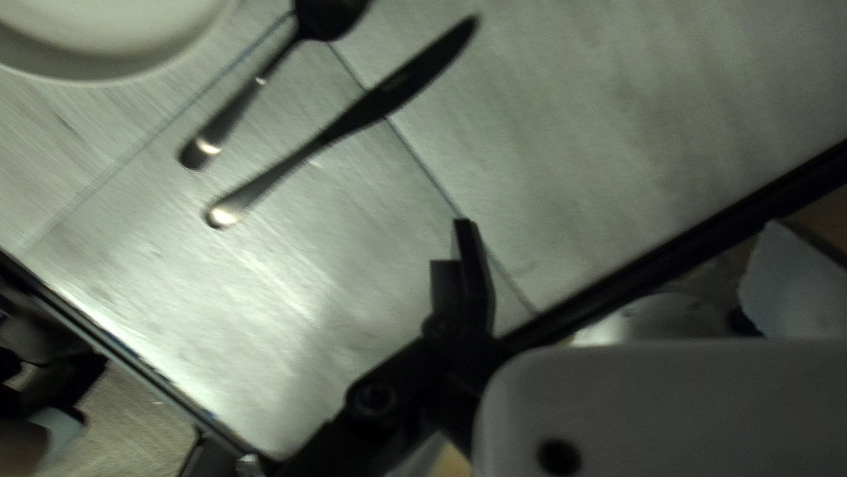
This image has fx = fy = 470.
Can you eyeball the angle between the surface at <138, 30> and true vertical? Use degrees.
87 degrees
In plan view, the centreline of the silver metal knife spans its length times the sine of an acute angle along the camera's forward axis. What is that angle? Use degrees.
34 degrees
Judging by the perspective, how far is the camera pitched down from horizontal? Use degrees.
63 degrees
